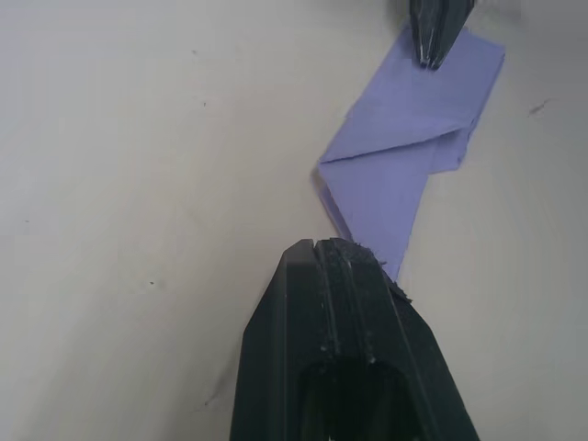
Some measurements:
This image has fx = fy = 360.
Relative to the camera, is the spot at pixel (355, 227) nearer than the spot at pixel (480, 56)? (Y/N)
Y

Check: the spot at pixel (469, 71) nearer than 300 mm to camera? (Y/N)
Y

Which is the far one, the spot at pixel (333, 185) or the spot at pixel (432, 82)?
the spot at pixel (432, 82)

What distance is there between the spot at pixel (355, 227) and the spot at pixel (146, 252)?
about 61 mm

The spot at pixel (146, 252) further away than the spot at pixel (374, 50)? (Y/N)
N

